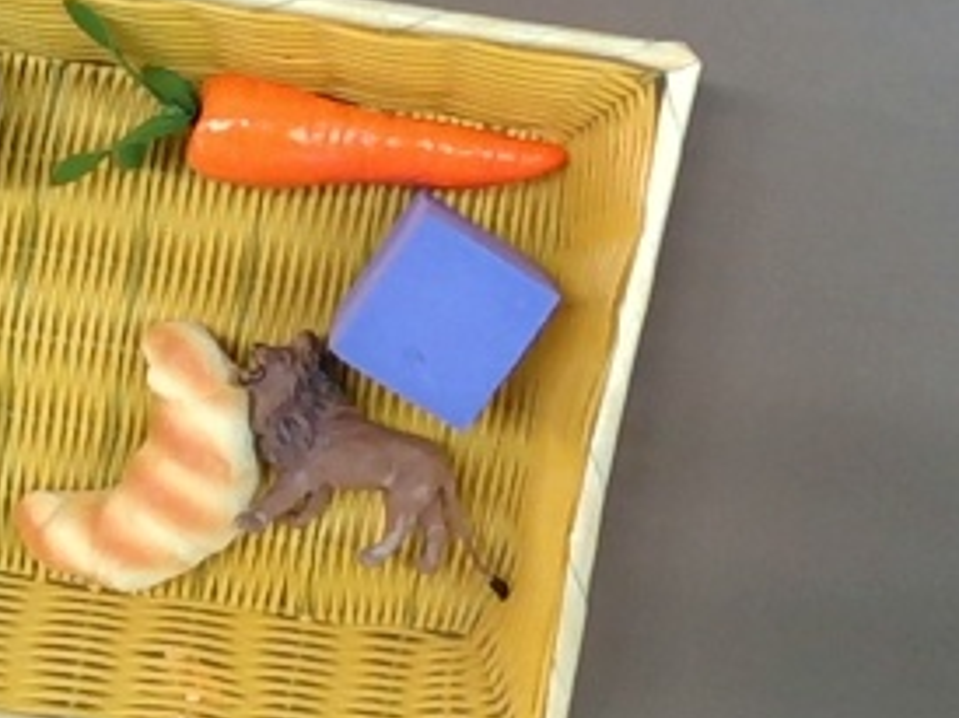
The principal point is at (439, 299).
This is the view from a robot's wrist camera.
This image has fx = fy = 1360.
xyz of the carrot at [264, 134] relative to the camera, in m, axes x forward, y left, z up. (0.507, 0.065, 0.062)
